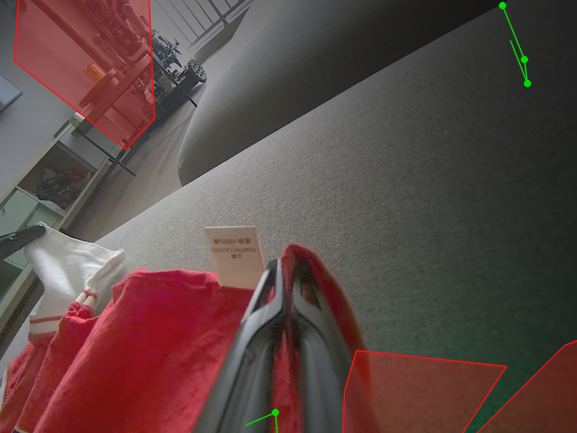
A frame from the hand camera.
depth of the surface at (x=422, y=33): 35.3 cm
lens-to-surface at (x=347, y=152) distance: 20.3 cm
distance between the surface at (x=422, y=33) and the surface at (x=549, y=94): 26.9 cm
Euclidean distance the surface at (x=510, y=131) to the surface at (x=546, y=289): 7.9 cm
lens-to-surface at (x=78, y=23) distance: 245.8 cm
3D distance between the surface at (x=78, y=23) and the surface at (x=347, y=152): 333.9 cm
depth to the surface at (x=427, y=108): 18.4 cm
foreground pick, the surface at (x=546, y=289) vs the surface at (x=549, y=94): the surface at (x=546, y=289)
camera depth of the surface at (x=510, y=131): 13.9 cm
